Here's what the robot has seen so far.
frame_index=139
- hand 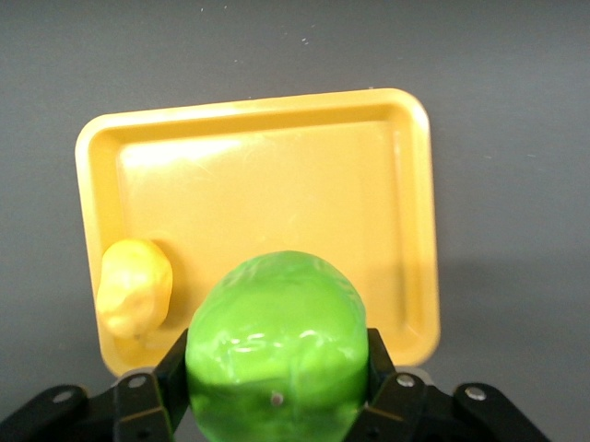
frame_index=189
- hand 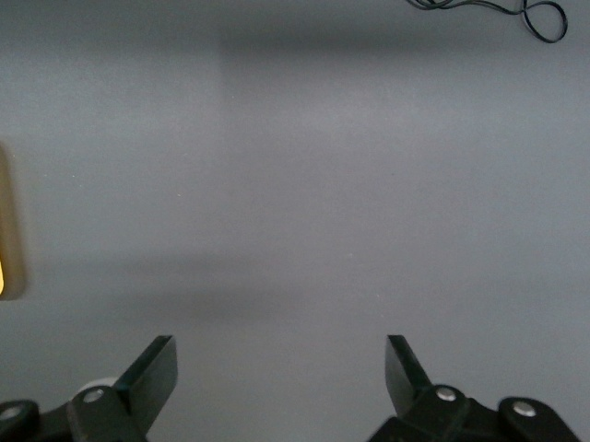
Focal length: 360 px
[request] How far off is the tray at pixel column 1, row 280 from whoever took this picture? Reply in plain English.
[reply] Approximately 558 millimeters.
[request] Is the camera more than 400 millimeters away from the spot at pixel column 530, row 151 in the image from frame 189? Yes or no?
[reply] yes
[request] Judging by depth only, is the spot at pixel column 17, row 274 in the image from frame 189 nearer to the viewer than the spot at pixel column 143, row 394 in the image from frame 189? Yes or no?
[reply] no
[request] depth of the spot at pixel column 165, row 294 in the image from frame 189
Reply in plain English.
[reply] The camera is 594 millimeters from the spot at pixel column 165, row 294 in the image from frame 189.
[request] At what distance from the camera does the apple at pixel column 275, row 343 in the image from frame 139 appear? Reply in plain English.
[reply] Depth: 125 millimeters.
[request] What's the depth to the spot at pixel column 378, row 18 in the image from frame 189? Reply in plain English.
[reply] Around 520 millimeters.
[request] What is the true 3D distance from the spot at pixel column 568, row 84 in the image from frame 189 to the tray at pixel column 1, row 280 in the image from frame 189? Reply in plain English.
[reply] Somewhere around 935 millimeters.
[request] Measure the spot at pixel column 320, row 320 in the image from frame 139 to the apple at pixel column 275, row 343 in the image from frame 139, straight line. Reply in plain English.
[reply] approx 19 millimeters
